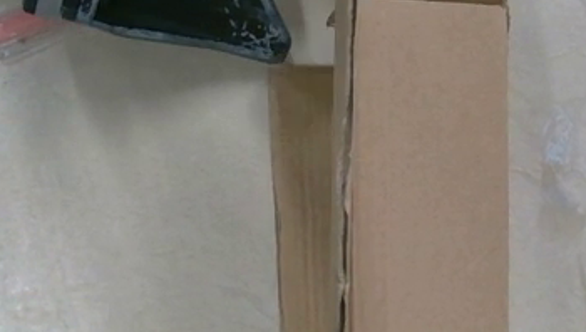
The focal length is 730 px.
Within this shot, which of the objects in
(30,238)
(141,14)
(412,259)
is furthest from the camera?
(30,238)

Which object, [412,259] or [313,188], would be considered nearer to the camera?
[412,259]

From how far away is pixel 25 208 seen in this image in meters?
0.304

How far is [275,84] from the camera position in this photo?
0.309 metres

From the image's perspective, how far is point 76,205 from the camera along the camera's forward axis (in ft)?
0.998

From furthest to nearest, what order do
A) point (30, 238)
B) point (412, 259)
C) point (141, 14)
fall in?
point (30, 238) > point (141, 14) > point (412, 259)

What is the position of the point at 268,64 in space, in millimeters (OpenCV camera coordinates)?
(-9, -39, 294)

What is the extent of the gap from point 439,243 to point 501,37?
0.065m

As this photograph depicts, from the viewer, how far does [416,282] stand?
0.704ft

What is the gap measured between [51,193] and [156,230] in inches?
1.76

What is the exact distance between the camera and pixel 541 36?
314mm

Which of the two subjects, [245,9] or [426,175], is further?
[245,9]

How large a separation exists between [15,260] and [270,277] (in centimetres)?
10.4

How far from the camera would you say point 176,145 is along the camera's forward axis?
1.007ft

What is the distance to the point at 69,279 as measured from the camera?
30.3 centimetres

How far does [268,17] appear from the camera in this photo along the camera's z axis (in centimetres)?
27.9

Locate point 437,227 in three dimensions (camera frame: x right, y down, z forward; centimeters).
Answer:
(4.4, 1.8, 21.6)

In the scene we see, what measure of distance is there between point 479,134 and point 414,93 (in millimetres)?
24

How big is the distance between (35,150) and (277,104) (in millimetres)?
99

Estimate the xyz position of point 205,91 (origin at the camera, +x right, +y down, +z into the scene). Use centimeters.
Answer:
(-3.6, -3.0, 30.8)

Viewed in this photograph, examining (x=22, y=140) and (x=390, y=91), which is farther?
(x=22, y=140)

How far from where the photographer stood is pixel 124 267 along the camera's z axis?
304 millimetres

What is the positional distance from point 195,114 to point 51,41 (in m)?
0.064
